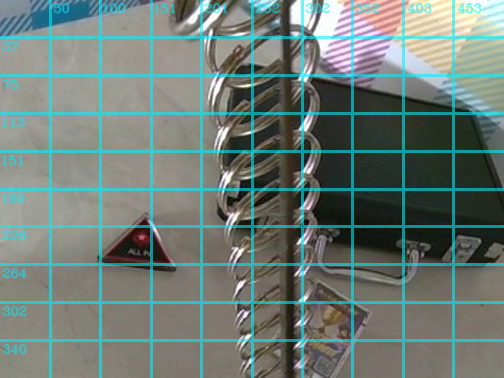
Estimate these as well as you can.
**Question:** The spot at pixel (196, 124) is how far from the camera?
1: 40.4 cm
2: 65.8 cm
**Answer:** 2: 65.8 cm

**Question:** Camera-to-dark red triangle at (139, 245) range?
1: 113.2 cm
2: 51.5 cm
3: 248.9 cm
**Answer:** 2: 51.5 cm

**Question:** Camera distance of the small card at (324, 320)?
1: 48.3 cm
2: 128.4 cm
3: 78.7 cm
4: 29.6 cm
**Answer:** 1: 48.3 cm

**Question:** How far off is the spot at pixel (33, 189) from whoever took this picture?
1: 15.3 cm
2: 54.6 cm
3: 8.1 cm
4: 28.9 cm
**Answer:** 2: 54.6 cm

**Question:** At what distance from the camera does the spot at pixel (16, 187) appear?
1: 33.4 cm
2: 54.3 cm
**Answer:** 2: 54.3 cm

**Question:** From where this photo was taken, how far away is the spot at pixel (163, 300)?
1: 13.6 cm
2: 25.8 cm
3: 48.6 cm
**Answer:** 3: 48.6 cm

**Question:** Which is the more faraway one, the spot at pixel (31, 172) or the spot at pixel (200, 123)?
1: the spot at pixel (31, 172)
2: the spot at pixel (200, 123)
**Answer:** 2: the spot at pixel (200, 123)

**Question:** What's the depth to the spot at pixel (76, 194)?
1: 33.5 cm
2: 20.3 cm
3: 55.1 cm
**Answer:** 3: 55.1 cm

